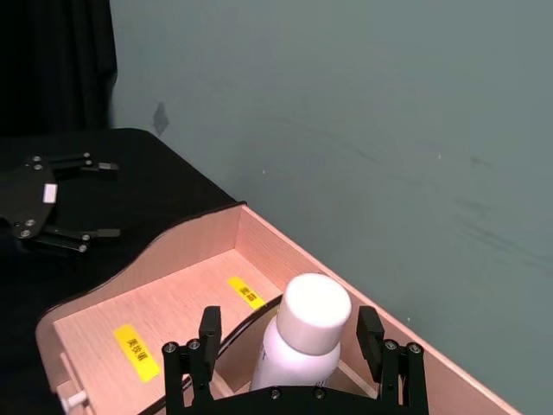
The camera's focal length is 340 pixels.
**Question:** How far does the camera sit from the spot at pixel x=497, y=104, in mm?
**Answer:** ~301 mm

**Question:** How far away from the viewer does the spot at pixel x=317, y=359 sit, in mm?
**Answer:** ~172 mm

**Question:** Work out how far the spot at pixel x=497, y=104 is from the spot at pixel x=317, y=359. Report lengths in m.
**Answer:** ~0.277 m

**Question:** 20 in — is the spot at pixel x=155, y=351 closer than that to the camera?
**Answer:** Yes

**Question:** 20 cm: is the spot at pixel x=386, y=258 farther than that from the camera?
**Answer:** Yes

